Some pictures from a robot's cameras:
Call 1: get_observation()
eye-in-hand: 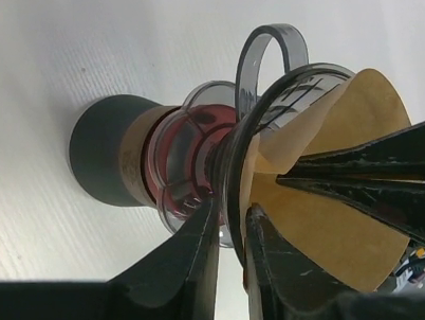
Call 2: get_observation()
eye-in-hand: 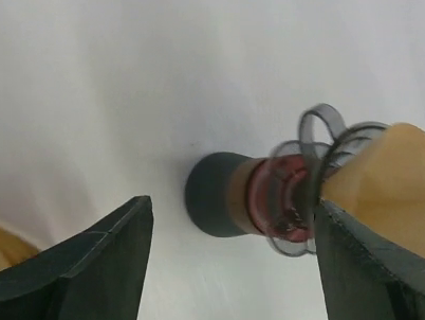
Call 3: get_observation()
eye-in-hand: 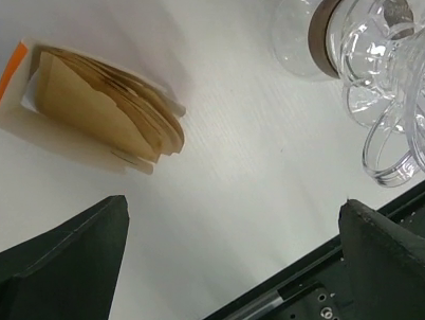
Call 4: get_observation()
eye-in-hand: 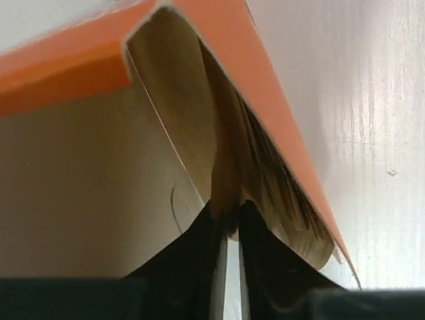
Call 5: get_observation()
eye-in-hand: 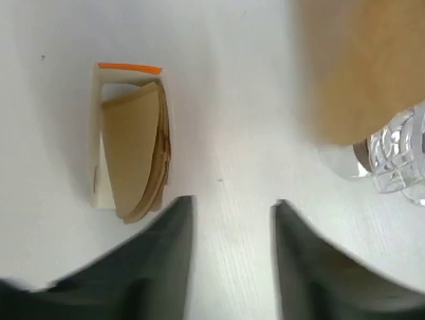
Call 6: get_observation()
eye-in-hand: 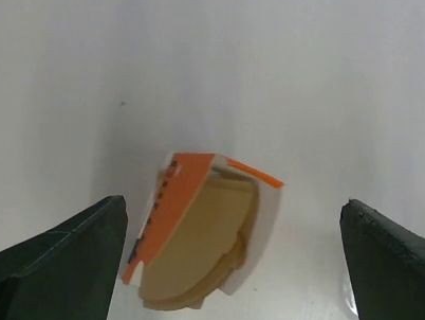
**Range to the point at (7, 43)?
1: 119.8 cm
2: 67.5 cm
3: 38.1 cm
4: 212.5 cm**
3

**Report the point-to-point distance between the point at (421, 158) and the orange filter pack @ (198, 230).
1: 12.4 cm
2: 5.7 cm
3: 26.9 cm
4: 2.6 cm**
3

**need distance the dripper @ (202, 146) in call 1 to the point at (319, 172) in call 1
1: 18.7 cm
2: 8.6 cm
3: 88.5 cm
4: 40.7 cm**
2

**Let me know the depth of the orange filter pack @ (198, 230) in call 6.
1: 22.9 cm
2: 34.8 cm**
2

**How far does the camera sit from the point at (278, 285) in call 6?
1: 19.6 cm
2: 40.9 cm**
2

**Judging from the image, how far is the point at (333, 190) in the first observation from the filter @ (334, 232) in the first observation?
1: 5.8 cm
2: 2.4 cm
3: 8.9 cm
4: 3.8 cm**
4

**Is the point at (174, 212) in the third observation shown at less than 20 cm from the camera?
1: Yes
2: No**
2

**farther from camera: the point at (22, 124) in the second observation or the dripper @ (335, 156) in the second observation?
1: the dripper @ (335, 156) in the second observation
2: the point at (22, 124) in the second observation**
2

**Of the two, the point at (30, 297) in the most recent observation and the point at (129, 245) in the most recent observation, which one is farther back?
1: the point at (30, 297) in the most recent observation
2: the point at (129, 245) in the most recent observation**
2

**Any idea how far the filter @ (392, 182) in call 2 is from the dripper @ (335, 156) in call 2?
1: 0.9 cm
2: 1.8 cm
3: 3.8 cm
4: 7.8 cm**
3

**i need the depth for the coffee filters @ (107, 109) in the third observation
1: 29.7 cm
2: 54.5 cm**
1

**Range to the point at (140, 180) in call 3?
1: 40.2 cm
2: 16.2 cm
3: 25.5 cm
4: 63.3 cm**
1

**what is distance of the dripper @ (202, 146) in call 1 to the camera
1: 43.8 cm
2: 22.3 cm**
2

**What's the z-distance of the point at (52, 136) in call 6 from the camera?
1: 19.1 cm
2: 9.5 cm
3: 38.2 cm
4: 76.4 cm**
3

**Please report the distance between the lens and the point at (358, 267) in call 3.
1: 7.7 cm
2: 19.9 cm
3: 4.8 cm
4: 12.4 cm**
4

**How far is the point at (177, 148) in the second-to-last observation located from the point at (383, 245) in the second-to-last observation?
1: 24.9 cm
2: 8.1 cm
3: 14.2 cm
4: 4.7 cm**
1

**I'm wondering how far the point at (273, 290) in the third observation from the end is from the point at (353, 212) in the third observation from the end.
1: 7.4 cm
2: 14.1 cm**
2

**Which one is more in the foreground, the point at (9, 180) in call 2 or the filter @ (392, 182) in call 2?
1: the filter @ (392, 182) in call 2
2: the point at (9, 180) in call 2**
1

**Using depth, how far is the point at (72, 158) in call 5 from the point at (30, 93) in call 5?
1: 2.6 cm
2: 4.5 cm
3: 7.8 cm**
3

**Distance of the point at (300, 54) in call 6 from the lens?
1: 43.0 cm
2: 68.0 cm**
1

